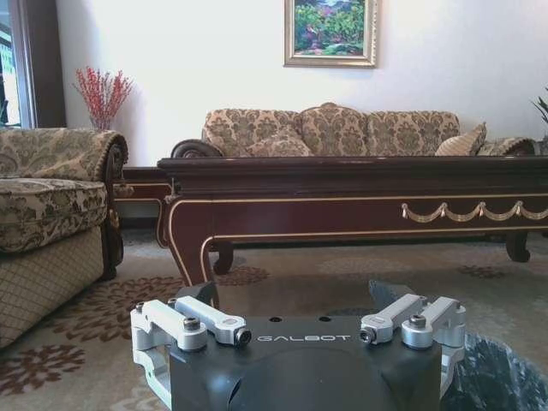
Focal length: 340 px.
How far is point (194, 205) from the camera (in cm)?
84.5
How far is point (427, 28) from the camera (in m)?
2.898
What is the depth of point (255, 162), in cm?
80.7
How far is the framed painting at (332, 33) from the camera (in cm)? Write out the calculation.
Actual span: about 77.4 cm
Edges: (285, 33), (376, 33)
Span in pixels = 376 - 285 = 91 px
Distance = focal length * actual span / span in pixels = 340 * 77.4 / 91 = 289.2 cm
